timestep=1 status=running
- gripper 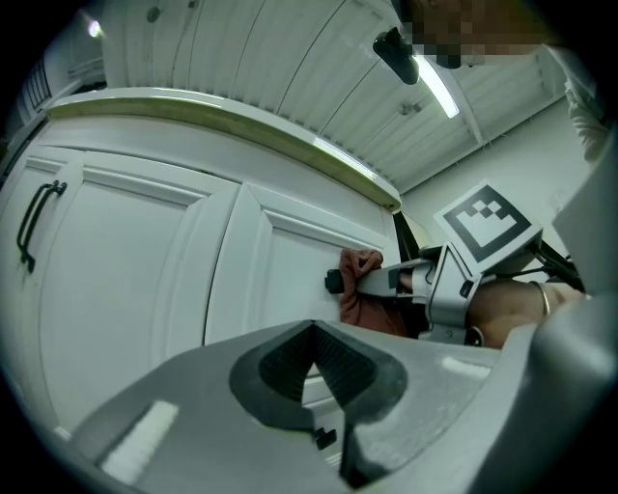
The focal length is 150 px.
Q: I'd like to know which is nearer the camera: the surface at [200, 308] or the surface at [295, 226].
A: surface at [200, 308]
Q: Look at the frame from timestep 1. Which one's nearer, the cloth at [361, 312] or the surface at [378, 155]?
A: cloth at [361, 312]
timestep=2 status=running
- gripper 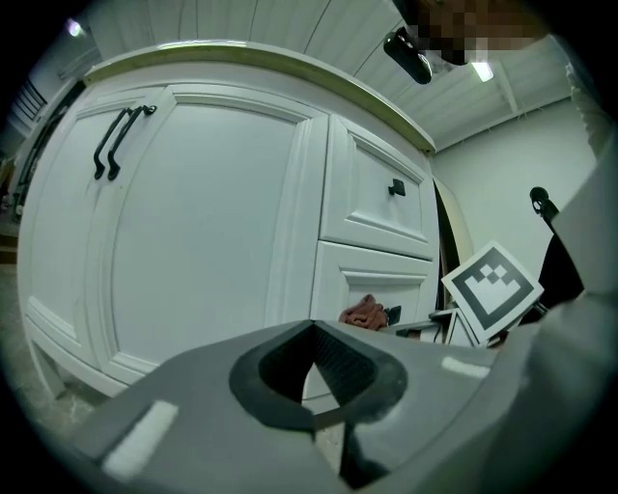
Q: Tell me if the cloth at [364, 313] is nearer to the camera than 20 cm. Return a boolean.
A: True
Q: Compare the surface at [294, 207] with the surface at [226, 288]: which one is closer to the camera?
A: surface at [226, 288]
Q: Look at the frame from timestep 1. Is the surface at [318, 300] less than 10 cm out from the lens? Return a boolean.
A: False
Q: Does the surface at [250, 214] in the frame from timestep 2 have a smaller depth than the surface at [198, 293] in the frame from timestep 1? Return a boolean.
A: False
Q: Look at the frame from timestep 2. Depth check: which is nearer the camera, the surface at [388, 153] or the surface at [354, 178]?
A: surface at [354, 178]
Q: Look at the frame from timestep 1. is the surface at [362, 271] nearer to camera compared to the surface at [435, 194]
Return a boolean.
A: True
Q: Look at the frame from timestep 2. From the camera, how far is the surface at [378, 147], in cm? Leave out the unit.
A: 23.0
